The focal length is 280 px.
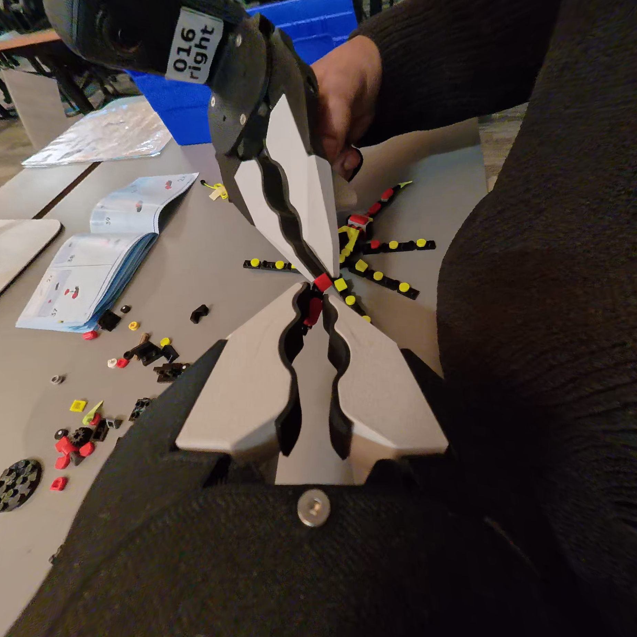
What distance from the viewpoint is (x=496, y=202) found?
0.176 meters

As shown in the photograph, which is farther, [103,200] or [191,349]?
[103,200]

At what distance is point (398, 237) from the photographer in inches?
10.42

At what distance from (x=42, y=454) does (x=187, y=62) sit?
287 mm

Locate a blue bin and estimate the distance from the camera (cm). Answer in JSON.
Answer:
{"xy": [190, 102], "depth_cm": 38.9}

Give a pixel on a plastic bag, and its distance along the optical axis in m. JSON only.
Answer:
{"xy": [102, 135], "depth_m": 0.529}

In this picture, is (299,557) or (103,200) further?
(103,200)

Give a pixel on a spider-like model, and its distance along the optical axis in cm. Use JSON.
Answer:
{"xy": [364, 246], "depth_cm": 25.5}

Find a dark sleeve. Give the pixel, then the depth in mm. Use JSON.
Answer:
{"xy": [543, 310], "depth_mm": 133}

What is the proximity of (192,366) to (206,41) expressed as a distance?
0.197 meters

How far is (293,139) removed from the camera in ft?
0.492

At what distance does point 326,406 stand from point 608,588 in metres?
0.148

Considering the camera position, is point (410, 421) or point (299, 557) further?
point (410, 421)

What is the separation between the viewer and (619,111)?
12.1cm

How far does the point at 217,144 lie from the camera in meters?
0.194

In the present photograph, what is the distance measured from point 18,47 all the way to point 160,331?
261.0 cm

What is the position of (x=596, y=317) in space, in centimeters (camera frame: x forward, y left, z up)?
(11.6, -11.7, 0.1)

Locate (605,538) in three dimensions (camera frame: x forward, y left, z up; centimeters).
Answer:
(11.8, -12.2, -9.4)

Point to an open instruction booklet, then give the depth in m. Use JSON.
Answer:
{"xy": [106, 253], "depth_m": 0.295}

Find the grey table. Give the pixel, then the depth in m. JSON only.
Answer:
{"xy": [203, 275], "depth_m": 0.281}

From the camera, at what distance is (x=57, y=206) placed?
410 millimetres

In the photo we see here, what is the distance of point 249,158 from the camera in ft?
0.610

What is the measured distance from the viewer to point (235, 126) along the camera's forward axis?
177 millimetres
